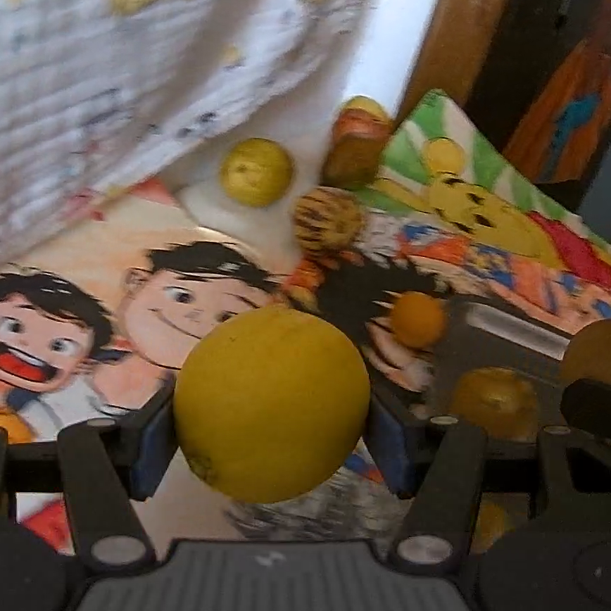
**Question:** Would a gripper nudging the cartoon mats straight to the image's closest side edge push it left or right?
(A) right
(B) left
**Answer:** B

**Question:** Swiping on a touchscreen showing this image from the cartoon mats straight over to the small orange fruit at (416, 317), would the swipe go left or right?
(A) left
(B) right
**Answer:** B

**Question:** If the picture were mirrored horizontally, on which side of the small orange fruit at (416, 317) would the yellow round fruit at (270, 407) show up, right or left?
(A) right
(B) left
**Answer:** A

